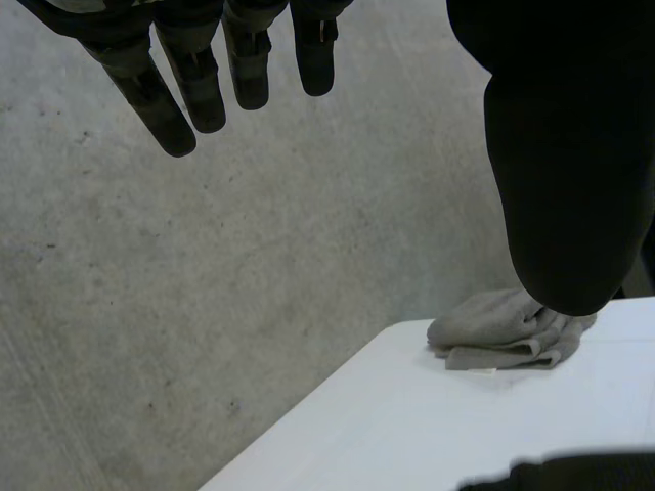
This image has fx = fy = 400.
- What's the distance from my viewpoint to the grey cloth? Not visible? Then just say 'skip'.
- 58.5 centimeters
